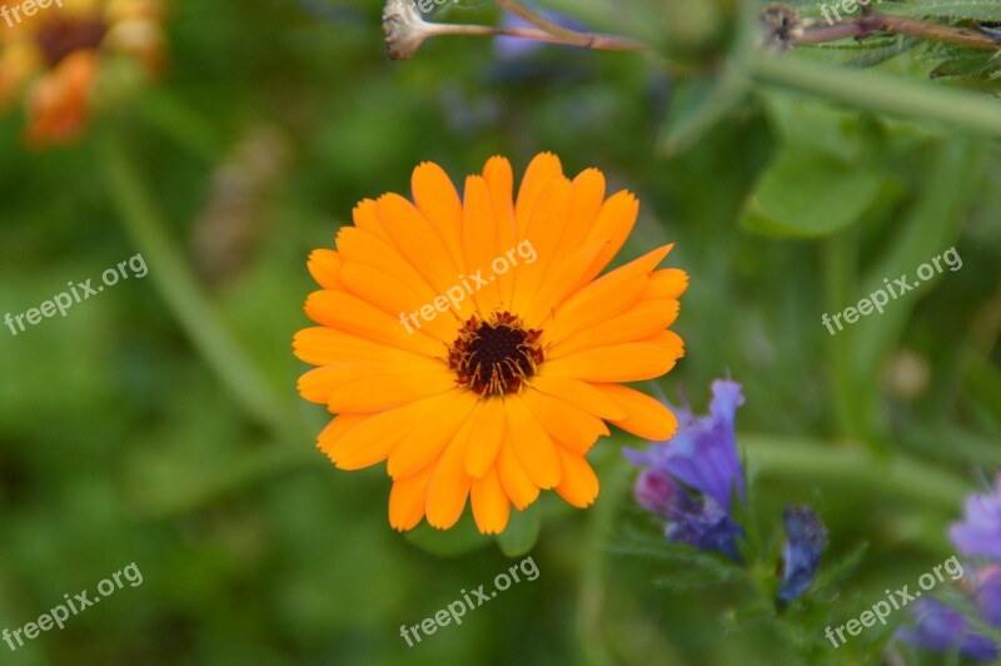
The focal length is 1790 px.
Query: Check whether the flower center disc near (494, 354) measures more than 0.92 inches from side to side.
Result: No
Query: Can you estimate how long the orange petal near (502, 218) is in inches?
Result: ~0.8 inches
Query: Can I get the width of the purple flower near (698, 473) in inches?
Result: ~0.7 inches
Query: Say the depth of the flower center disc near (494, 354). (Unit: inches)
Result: ~10.0 inches
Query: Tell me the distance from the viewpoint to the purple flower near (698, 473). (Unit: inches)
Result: ~9.9 inches
